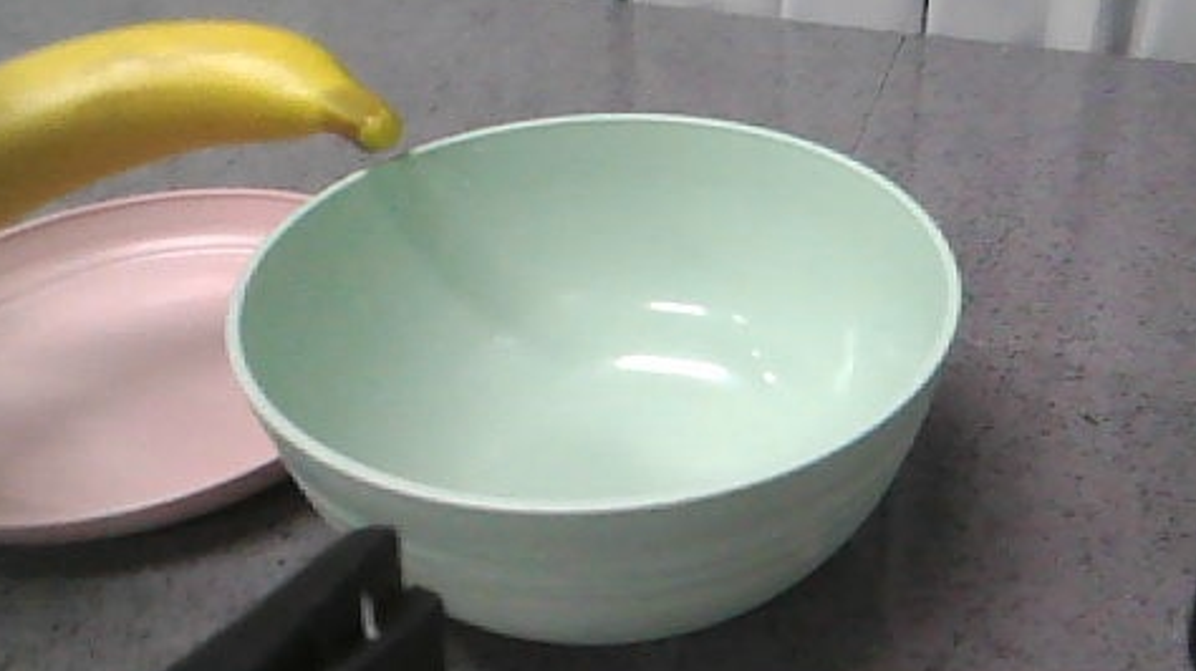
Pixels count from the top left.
The distance from the camera to the banana seen at 89,107 is 0.351 m.
The width of the bowl seen at 616,356 is 0.169 m.
The picture puts the bowl seen at 616,356 at a depth of 0.437 m.
Measured from the camera, the plate seen at 122,432 is 0.422 m away.
